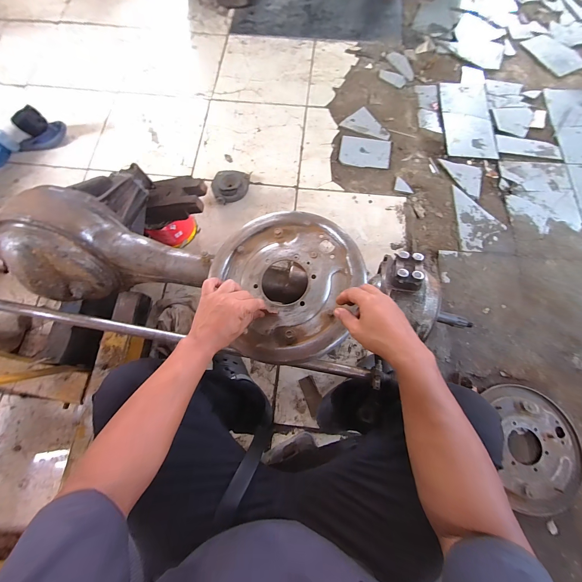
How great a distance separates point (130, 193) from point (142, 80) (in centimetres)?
83.2

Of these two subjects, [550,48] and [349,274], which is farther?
[550,48]

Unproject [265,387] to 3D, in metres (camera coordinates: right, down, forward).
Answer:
(-0.074, 0.284, 0.802)

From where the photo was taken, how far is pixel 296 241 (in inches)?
21.90

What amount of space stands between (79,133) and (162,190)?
2.112ft

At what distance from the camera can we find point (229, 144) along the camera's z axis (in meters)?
1.06

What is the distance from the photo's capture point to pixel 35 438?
75.2 cm

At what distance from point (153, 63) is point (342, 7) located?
0.92m

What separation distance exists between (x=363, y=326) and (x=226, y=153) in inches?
37.86

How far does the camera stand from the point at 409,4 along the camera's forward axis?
127.5cm

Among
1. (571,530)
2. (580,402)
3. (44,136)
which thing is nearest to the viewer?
(571,530)

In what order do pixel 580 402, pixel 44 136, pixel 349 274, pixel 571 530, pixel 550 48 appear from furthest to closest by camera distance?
pixel 550 48
pixel 44 136
pixel 580 402
pixel 571 530
pixel 349 274

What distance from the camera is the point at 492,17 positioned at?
1.25m

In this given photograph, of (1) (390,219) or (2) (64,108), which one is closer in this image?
(1) (390,219)

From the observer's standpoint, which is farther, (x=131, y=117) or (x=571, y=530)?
(x=131, y=117)

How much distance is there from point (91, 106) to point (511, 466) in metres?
1.85

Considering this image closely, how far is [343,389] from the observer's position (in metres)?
0.68

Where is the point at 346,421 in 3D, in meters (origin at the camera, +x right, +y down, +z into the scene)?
(0.129, 0.302, 0.632)

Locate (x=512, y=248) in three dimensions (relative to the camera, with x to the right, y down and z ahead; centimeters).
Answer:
(74.3, -14.4, 91.7)

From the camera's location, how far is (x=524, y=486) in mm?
681

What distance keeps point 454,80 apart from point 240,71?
897mm

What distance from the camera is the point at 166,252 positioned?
22.43 inches

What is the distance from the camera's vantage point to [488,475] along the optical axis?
0.988 feet
